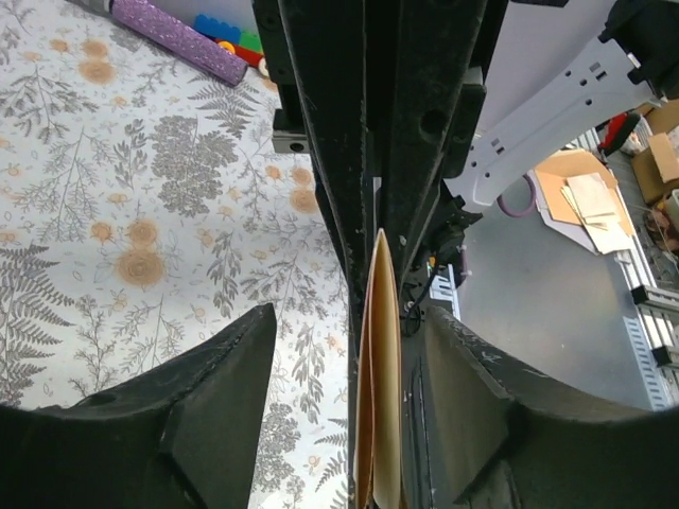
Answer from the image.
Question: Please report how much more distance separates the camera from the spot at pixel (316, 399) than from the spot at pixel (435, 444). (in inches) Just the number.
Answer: 16.1

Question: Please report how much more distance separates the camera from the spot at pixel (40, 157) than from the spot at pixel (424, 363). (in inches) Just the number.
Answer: 15.9

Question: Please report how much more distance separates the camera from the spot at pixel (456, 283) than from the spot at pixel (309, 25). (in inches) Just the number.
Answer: 20.4

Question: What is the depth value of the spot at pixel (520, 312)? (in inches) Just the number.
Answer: 25.8

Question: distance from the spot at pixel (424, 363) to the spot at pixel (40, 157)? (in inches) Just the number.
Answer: 21.3

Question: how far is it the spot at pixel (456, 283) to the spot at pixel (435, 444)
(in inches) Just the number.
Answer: 22.9

